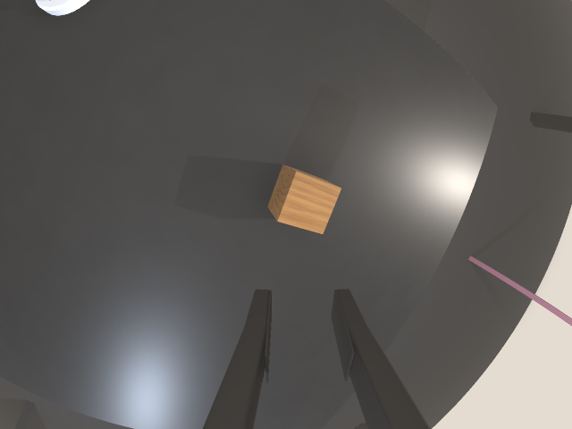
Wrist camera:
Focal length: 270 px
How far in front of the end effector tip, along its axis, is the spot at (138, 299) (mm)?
125 mm in the pointing direction.
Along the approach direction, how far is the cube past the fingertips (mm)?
126 mm along the approach axis.
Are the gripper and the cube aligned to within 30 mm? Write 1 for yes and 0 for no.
1
